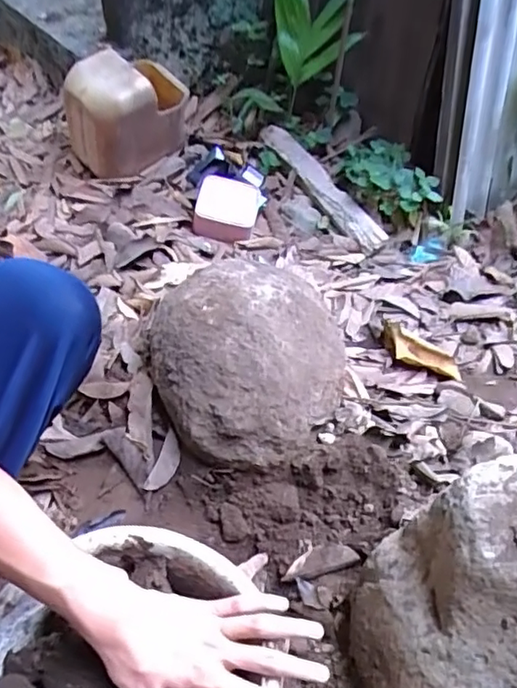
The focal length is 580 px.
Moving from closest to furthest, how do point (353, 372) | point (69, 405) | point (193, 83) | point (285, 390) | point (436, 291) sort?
point (285, 390)
point (69, 405)
point (353, 372)
point (436, 291)
point (193, 83)

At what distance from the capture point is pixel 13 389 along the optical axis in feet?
1.520

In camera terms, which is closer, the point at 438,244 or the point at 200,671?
the point at 200,671

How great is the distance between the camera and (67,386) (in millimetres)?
488

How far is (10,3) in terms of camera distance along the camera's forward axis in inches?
53.42

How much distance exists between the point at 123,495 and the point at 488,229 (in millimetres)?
836

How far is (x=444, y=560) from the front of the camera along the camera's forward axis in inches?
20.06

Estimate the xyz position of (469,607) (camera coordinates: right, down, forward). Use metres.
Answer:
(0.175, 0.219, 0.473)

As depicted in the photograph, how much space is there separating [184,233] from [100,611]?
728 millimetres

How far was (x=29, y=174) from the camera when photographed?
1123 mm

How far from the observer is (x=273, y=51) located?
4.046ft

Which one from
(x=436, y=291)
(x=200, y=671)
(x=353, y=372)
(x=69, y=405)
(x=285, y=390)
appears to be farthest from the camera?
(x=436, y=291)

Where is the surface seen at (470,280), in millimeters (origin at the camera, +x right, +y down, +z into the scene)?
(379, -113, 1036)

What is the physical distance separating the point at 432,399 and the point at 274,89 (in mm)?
836

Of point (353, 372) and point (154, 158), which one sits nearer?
point (353, 372)

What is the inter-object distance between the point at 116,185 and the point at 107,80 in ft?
0.588

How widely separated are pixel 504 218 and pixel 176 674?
1024mm

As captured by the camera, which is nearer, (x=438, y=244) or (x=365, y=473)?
(x=365, y=473)

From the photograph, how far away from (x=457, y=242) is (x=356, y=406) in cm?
45.0

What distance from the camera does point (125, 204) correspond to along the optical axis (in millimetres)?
1066

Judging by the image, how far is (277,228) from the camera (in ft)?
3.542

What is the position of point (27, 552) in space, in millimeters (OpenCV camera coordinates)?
(-165, 149, 407)

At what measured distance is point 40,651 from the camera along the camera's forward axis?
47.8 cm
